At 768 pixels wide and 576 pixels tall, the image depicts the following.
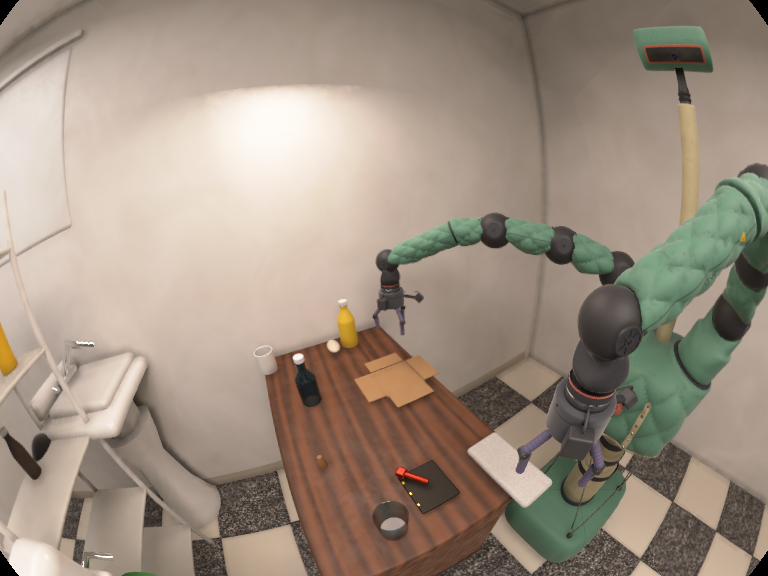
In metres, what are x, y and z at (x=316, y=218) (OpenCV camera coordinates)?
(-0.254, -0.262, 1.014)

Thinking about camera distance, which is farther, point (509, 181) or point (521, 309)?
point (521, 309)

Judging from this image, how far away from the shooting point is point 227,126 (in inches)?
29.91

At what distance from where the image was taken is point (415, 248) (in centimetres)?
80.5

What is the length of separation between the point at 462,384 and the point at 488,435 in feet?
3.711

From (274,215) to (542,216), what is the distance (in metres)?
1.608

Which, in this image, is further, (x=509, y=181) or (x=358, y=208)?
(x=509, y=181)

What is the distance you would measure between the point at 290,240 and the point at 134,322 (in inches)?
28.73

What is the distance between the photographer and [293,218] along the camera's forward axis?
97.6cm

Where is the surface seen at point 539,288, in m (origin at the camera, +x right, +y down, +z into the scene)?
(1.119, 0.004, 1.807)

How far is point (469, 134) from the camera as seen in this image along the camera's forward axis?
119.1 centimetres

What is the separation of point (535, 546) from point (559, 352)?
1.369 metres

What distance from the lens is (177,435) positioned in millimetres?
968

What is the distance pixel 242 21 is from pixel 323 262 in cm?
106.0

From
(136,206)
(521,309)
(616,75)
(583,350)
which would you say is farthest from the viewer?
(521,309)

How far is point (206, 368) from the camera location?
972 millimetres

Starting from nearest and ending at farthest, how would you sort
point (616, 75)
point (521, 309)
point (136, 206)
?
point (136, 206) → point (616, 75) → point (521, 309)

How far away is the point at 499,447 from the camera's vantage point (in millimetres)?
576

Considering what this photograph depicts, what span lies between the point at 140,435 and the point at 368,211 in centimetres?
134.0

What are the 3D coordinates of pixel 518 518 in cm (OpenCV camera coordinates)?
(56.2, 96.2, 79.4)

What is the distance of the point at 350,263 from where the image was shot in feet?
3.712

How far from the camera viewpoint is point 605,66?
82.8 centimetres

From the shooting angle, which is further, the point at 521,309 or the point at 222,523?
the point at 521,309
